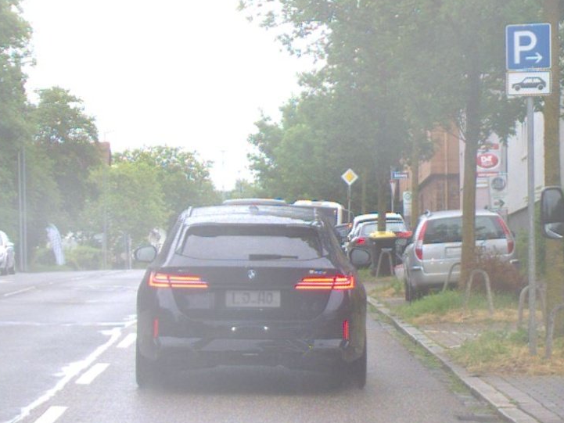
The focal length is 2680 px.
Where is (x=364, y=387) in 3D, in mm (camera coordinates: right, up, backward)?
(644, -1372, -21021)

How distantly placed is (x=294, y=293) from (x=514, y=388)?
2324mm

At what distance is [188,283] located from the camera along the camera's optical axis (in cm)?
2092

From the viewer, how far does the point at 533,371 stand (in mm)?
23754

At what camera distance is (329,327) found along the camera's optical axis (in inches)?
820

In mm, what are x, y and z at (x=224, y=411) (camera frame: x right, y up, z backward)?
(-434, -1495, -20140)

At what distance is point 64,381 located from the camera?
881 inches

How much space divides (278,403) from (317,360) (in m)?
0.45

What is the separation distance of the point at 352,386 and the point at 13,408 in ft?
9.25

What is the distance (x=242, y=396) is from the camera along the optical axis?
2088cm

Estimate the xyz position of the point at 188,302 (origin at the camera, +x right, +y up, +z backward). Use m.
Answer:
(-0.73, -0.70, -20.94)

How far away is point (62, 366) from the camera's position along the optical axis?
81.7ft

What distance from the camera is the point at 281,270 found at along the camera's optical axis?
20847 millimetres

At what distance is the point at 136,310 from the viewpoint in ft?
68.3

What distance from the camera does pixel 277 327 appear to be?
20.7 meters
